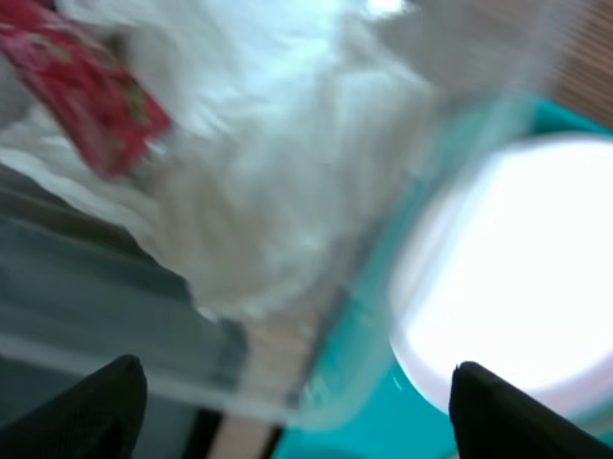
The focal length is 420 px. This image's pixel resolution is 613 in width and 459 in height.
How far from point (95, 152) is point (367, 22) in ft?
0.444

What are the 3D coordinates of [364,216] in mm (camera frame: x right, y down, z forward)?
(26, -6, 186)

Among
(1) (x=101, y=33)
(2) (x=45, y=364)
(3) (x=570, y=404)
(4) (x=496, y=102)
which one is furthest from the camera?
(3) (x=570, y=404)

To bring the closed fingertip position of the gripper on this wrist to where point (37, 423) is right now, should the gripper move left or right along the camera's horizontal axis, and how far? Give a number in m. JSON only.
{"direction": "left", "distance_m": 0.038}

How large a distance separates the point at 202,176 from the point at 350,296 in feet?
0.375

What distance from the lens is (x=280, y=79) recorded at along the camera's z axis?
0.195 m

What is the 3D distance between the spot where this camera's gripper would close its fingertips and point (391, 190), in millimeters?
102

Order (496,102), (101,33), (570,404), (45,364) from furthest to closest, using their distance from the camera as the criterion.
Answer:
(570,404) > (45,364) > (496,102) > (101,33)

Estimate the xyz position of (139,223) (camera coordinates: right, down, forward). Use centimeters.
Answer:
(-7.8, -0.3, 19.2)

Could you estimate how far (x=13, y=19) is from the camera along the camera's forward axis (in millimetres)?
166

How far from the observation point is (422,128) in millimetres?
169

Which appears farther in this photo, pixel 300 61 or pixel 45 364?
pixel 45 364

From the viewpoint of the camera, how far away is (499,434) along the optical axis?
7.4 centimetres

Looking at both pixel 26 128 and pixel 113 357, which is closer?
pixel 26 128

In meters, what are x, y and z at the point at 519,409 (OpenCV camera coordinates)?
(0.036, 0.030, 0.070)

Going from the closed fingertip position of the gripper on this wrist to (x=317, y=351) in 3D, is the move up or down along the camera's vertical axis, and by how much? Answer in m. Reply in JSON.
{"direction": "down", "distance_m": 0.045}

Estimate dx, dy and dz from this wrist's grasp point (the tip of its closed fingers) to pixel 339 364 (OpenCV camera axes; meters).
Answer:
(0.023, 0.053, 0.174)

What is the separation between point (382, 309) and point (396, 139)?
10.6 centimetres

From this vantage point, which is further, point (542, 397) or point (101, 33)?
point (542, 397)

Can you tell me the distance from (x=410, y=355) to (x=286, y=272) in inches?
4.67

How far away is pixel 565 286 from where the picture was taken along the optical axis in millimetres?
264

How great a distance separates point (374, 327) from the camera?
252mm

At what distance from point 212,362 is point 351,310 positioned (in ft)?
0.310

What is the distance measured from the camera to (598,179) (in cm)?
23.2

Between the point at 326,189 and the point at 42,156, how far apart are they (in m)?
0.132

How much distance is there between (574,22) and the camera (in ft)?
0.702

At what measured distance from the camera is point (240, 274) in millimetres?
186
